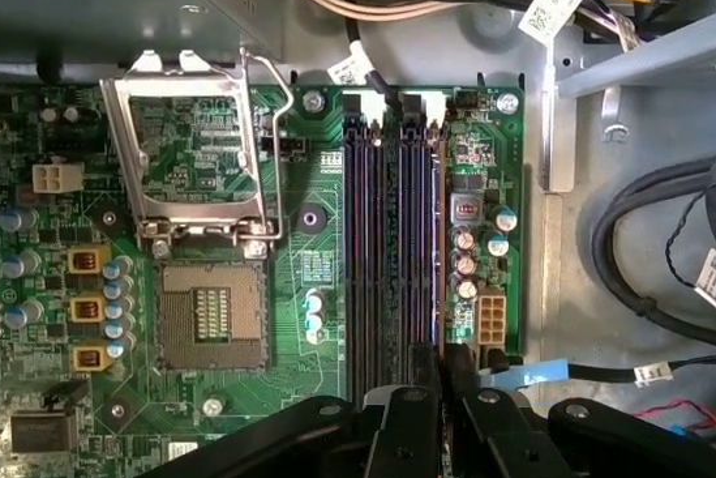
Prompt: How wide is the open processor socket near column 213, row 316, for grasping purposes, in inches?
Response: 1.6 inches.

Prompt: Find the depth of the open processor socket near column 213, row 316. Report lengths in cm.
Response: 19.6 centimeters.

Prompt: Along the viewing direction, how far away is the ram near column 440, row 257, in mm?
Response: 188 millimeters.

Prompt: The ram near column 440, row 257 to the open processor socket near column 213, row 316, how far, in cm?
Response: 8.9 centimeters.

